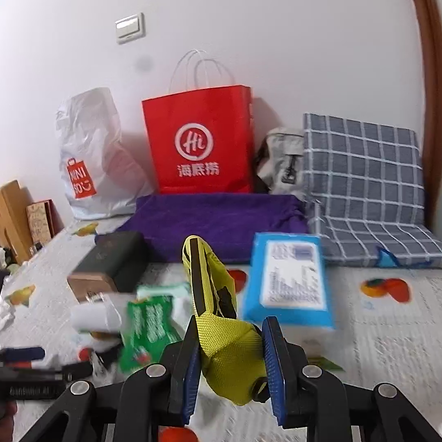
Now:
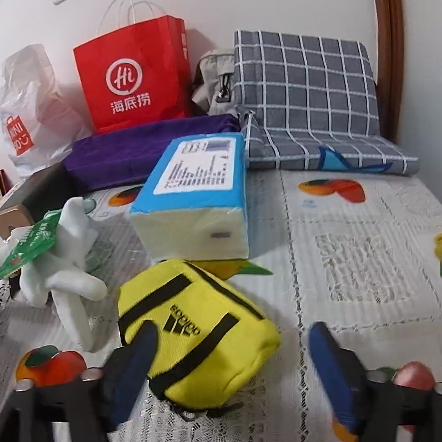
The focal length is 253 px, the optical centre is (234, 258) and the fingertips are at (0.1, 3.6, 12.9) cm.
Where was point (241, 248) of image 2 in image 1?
[322, 349]
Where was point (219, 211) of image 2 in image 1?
[316, 329]
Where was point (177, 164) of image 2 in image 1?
[273, 272]
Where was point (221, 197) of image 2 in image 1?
[318, 316]
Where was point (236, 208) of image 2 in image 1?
[329, 327]
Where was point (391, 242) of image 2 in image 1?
[427, 340]
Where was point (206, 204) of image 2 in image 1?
[306, 322]
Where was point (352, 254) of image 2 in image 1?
[399, 353]
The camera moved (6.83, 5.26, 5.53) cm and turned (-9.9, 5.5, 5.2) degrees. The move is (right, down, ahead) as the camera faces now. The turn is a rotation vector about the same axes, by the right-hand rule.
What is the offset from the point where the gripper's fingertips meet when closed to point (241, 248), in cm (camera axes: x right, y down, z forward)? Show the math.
Match in image 1: (322, 349)
Lens distortion: too large to triangulate
Estimated depth ~ 20.3 cm
Right of the camera = (x - centre x) * depth / focal length = (241 - 234) * 20.3 / 253 = 0.6 cm
Down from the camera = (y - centre y) * depth / focal length = (248 - 258) * 20.3 / 253 = -0.8 cm
From the fingertips = (right, down, depth) - fingertips = (0.6, -0.8, 20.3) - (0.1, 3.6, 12.9) = (0.5, -4.4, 7.4) cm
Is that point where the fingertips would close? no
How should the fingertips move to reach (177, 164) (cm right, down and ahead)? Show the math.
Match in image 1: (273, 272)
Lens distortion: small
Corrected for the turn = (273, 272) rotated by (9.9, -5.5, -5.2) degrees = (248, 226)
Parallax in x = 248 - 177 = 71 px
Pixels from centre = 248 - 234 = 14 px
Depth = (focal length * move right - pixels from centre * move ahead) / parallax = (253 * 6.83 - 14 * 5.53) / 71 = (1727.99 - 77.42) / 71 = 1650.57 / 71 = 23.2 cm
Right of the camera ~ -5.5 cm
Down from the camera ~ -9.2 cm
From the fingertips = (right, down, depth) - fingertips = (-5.5, -9.2, 23.2) - (0.1, 3.6, 12.9) = (-5.6, -12.8, 10.3) cm
Is that point where the fingertips would close? no
